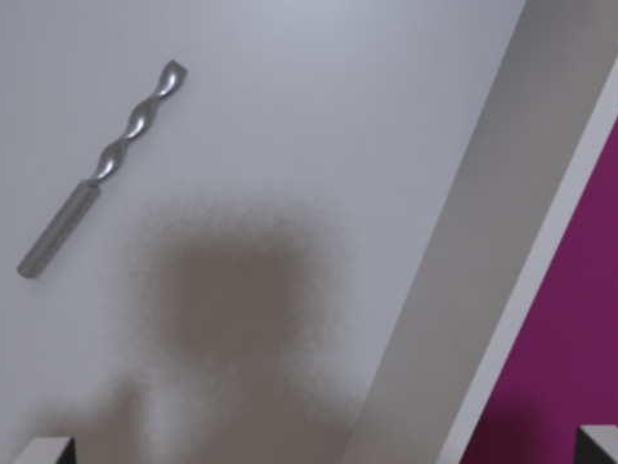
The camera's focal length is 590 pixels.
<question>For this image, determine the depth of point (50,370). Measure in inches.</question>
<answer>about 7.8in</answer>
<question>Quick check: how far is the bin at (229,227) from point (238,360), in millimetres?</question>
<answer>about 46mm</answer>
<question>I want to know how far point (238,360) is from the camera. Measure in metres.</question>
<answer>about 0.200m</answer>
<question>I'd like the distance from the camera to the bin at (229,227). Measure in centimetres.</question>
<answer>about 18.9cm</answer>
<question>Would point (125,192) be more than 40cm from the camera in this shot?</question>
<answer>nope</answer>
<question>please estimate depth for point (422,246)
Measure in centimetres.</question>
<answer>about 19.4cm</answer>
